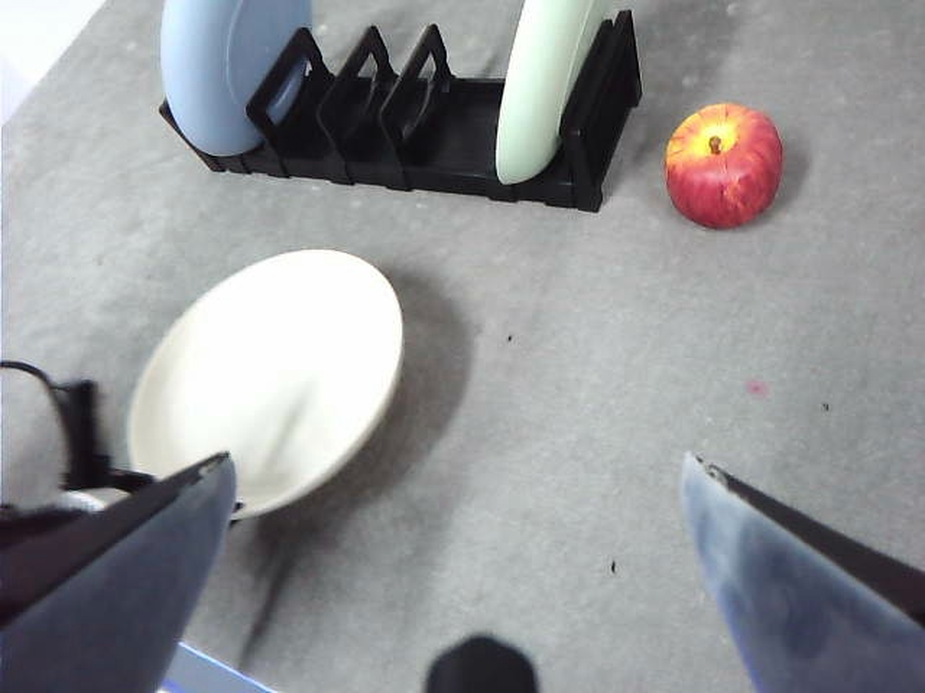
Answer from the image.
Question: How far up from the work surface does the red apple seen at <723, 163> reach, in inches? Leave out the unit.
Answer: 2.6

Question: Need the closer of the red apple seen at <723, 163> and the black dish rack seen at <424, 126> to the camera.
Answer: red apple

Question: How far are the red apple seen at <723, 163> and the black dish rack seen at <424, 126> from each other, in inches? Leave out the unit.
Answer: 10.4

